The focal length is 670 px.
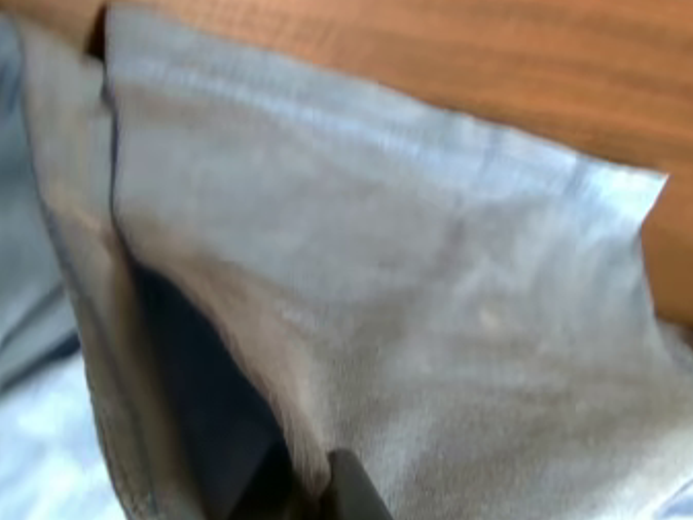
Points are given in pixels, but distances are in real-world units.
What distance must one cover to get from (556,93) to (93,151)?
0.139m

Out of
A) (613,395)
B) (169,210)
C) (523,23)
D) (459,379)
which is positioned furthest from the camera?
(613,395)

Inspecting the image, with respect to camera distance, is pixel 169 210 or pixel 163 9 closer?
pixel 163 9

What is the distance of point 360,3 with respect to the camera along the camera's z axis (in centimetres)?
17.0

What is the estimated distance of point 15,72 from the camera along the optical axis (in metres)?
0.142

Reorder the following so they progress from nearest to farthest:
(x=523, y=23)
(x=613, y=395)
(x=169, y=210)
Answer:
1. (x=169, y=210)
2. (x=523, y=23)
3. (x=613, y=395)

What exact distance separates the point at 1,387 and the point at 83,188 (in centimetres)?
6.2

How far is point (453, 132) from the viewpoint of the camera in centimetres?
20.2

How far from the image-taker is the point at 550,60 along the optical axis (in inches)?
8.00

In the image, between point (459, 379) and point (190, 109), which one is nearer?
point (190, 109)

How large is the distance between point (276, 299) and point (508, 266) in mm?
86

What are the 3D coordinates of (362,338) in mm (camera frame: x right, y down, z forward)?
(5, 25, 218)

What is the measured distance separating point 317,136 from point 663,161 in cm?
13.6

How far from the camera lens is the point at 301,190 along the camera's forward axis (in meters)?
0.189

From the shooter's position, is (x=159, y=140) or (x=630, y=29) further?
(x=630, y=29)

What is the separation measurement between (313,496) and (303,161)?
12.0 cm

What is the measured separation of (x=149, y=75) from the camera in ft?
0.511

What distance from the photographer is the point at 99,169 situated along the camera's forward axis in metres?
0.157

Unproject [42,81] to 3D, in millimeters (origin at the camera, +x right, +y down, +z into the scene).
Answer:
(-67, -40, 143)

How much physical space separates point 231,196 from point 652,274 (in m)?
0.182

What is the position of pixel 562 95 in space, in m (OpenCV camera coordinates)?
(0.068, -0.052, 0.211)

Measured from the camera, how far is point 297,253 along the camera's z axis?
0.197m

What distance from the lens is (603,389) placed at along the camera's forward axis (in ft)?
0.905
